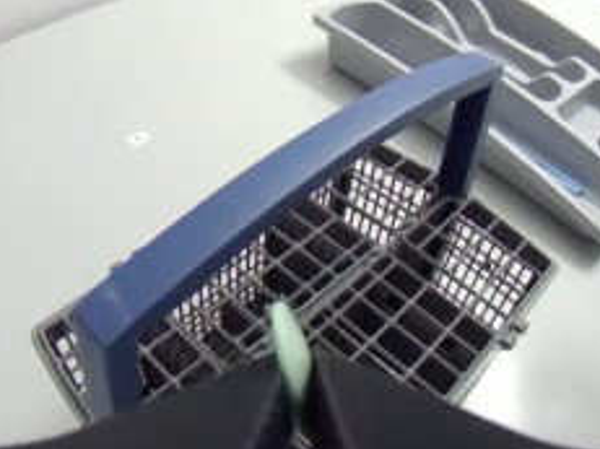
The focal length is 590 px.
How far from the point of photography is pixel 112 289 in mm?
146

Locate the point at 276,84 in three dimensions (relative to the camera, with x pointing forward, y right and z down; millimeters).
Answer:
(578, -23, -140)

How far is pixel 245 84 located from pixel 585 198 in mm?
347

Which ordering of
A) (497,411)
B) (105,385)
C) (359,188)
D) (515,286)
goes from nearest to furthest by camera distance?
(105,385)
(515,286)
(359,188)
(497,411)

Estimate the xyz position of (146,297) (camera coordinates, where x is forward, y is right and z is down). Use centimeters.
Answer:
(14.6, -3.9, 1.9)

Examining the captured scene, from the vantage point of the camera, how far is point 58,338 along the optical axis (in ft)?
0.78

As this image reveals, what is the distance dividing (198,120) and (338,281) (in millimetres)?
309

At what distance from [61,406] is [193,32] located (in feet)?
1.48

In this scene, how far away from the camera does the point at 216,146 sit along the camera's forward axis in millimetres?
505

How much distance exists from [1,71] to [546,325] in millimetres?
584

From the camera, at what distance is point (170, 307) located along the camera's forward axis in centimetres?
15.0

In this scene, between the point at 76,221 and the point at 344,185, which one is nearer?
the point at 344,185

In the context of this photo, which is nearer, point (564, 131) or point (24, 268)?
point (24, 268)

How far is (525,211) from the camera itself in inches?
19.00

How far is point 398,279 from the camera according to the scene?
0.918 feet

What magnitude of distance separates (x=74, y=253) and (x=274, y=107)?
0.24 meters

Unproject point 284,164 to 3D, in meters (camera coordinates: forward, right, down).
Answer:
(0.173, -0.005, -0.018)

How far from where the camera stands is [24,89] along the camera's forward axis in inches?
21.53

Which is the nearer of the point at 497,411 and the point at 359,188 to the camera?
the point at 359,188

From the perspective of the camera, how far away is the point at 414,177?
1.084ft

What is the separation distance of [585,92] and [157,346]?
531 mm

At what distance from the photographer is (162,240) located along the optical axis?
0.506ft

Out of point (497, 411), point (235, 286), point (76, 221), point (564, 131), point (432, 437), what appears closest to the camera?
point (432, 437)
